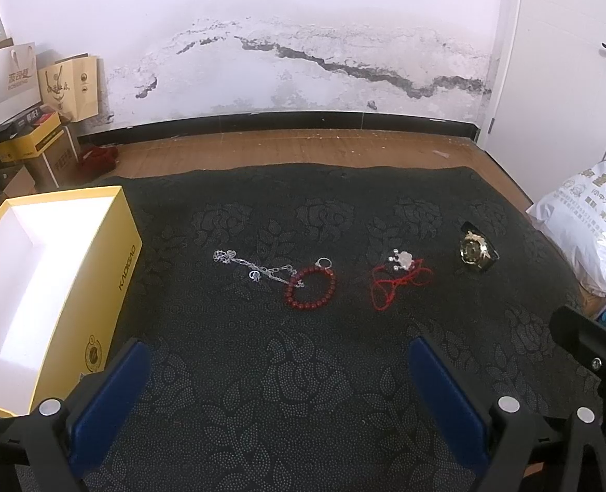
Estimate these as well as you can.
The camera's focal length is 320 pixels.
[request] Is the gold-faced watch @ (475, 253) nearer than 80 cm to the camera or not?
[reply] yes
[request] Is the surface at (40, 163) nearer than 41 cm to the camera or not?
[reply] no
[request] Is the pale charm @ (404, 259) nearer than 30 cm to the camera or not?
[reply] no
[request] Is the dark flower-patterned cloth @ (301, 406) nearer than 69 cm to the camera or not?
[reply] yes
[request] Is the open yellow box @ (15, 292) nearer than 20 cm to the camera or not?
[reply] no
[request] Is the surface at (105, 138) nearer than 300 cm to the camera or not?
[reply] yes
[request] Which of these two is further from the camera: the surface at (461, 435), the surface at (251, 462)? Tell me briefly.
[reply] The more distant is the surface at (251, 462).
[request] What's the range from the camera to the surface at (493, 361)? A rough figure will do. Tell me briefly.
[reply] Roughly 33 cm.
